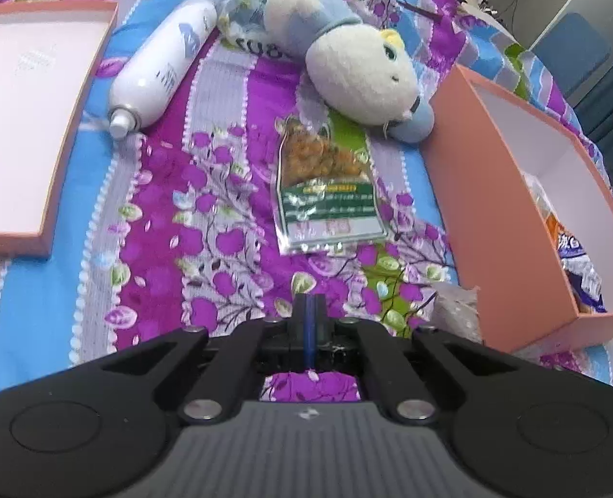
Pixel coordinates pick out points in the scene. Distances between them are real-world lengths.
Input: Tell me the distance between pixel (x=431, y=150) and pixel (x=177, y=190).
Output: Around 30.9 centimetres, point to point.
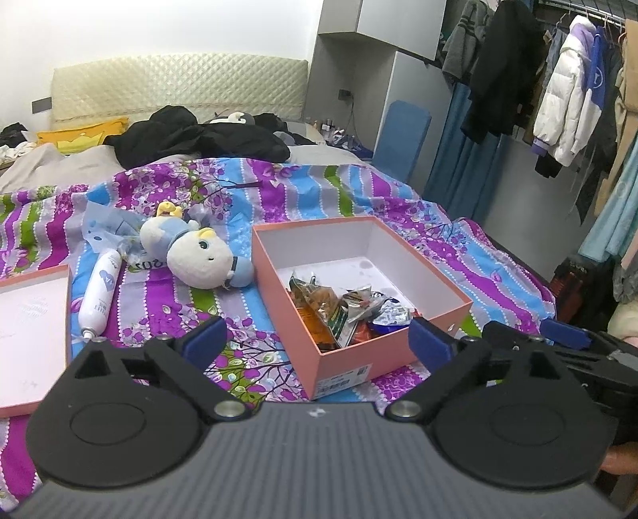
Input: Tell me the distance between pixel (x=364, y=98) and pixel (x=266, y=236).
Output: Around 190.1 centimetres, point to point.
